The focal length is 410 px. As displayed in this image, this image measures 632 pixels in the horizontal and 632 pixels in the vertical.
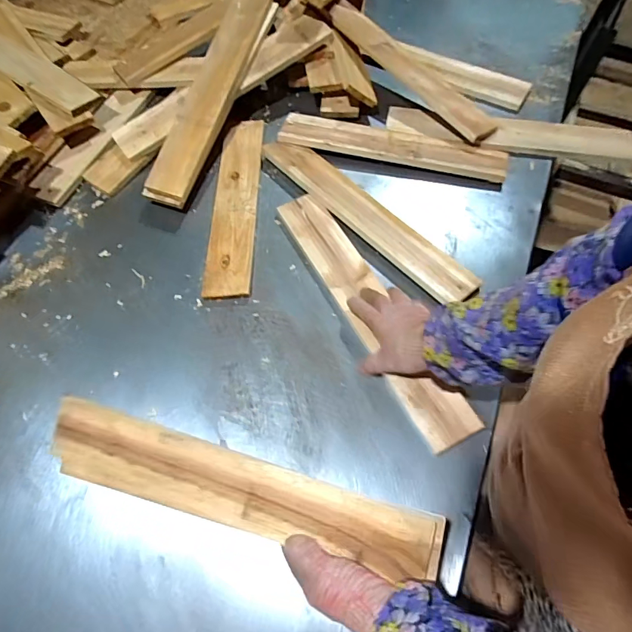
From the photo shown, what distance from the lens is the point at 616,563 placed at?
195mm

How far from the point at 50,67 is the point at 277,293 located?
2.234 ft

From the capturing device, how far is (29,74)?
2.637ft

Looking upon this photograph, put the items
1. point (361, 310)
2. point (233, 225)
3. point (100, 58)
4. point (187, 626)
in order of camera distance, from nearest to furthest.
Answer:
point (187, 626), point (361, 310), point (233, 225), point (100, 58)

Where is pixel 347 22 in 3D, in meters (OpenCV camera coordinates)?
(0.064, -0.598, 0.841)

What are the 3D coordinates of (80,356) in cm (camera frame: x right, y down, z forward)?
(-36.4, 6.2, 64.0)

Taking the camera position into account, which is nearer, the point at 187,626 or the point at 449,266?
the point at 187,626

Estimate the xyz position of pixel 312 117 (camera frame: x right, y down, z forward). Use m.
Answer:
(-0.008, -0.394, 0.820)

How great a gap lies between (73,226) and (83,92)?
0.27 m

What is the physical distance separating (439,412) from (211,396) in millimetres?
330

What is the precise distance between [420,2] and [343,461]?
3.542 ft

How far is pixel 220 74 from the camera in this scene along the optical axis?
792 mm

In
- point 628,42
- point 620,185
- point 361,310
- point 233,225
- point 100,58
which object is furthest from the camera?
point 628,42

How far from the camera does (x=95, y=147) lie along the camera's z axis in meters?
0.81

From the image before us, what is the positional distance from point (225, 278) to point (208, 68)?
43.2 centimetres

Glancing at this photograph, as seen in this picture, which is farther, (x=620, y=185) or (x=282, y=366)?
(x=620, y=185)

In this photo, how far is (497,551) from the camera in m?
0.30

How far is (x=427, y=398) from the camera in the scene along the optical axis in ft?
1.92

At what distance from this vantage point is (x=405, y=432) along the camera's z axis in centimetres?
58.8

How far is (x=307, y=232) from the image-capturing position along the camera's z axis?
0.72 m

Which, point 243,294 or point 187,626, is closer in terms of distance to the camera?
point 187,626

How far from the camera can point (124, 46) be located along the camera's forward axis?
0.98 metres

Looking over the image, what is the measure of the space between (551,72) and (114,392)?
3.453 feet
